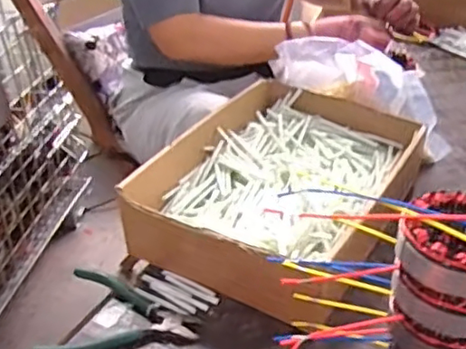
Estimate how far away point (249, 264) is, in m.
0.668
